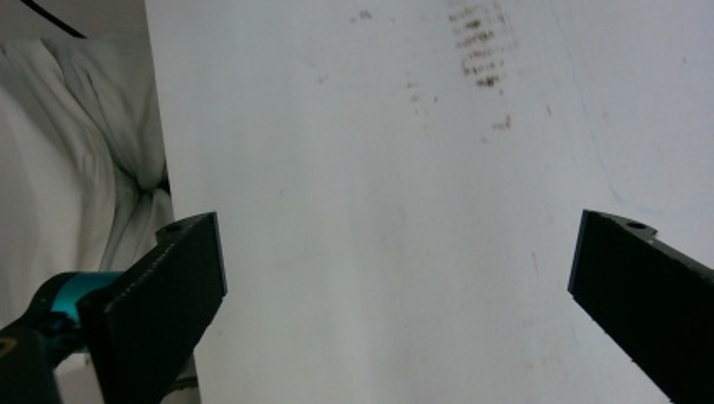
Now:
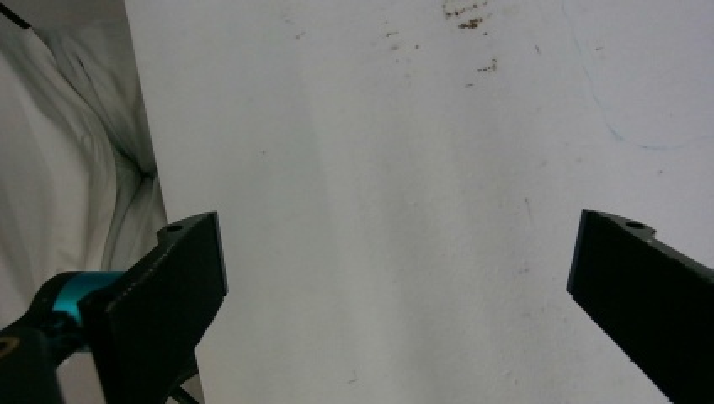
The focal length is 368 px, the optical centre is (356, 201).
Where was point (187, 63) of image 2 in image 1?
[209, 96]
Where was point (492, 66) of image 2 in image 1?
[506, 124]
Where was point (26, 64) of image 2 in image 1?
[33, 77]
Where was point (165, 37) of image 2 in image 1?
[188, 69]
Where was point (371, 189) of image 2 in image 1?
[385, 234]
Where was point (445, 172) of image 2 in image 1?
[457, 222]
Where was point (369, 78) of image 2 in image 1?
[389, 126]
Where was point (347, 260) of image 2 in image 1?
[359, 303]
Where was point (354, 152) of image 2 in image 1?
[370, 197]
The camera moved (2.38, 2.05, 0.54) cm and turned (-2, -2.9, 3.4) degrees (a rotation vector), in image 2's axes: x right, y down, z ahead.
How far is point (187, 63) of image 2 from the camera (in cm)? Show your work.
Match in image 1: (209, 96)
Lens distortion: small
Corrected for the turn = (209, 96) rotated by (2, 2.9, -3.4) degrees = (223, 92)
Parallax in x = 223 − 187 = 36 px
Pixels from centre = 223 − 356 = -133 px
Depth = (focal length × move right − pixels from centre × move ahead) / parallax = (368 × 2.38 − (-133) × 0.54) / 36 = (875.84 − (-71.82)) / 36 = 947.66 / 36 = 26.3 cm
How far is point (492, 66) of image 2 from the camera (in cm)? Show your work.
Match in image 1: (506, 124)
Lens distortion: small
Corrected for the turn = (506, 124) rotated by (2, 2.9, -3.4) degrees = (524, 99)
Parallax in y = 99 − 66 = 33 px
Pixels from centre = 99 − 201 = -102 px
Depth = (focal length × move down − pixels from centre × move ahead) / parallax = (368 × 2.05 − (-102) × 0.54) / 33 = (754.4 − (-55.08)) / 33 = 809.48 / 33 = 24.5 cm
